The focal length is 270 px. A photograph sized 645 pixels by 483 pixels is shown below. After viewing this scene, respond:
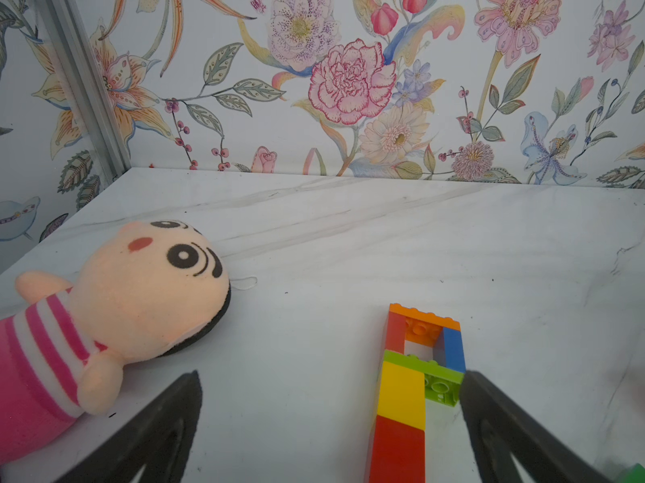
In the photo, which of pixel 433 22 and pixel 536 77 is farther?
pixel 536 77

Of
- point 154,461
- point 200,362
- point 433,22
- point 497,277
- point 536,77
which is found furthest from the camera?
point 536,77

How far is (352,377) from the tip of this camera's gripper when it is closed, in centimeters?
14.8

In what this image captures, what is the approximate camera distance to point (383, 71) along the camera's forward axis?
476mm

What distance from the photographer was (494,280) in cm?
33.3

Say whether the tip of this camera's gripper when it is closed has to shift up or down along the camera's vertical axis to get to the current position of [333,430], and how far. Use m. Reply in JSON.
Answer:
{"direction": "down", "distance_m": 0.080}

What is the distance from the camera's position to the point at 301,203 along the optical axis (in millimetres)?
449

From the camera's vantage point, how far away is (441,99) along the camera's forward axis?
1.666 feet

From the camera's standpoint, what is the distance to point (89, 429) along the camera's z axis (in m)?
0.197

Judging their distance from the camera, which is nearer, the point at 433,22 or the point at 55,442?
the point at 55,442

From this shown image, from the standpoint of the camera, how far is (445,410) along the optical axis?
0.699 feet

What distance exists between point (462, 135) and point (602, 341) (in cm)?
41.1

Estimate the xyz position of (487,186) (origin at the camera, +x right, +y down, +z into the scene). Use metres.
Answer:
(0.347, -0.108, 0.552)

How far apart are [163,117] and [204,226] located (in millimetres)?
256

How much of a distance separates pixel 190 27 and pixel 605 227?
0.757m

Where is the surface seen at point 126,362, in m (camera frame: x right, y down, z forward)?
(-0.134, 0.078, 0.193)

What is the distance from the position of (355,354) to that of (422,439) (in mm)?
86

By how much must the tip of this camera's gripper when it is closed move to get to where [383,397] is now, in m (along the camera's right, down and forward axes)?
(0.038, 0.051, 0.090)

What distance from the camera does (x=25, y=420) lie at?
0.161 metres

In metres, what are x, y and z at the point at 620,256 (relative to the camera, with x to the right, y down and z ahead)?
(0.443, 0.021, 0.386)

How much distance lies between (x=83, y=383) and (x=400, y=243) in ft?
1.111

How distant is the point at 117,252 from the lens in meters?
0.200

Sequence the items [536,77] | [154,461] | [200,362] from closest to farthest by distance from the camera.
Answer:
[154,461], [200,362], [536,77]

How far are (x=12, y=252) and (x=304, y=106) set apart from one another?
0.465 meters

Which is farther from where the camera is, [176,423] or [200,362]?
[200,362]

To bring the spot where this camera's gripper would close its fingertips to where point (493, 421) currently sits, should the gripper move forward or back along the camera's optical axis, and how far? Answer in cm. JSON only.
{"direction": "back", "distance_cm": 1.8}

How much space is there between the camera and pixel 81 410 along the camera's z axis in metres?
0.175
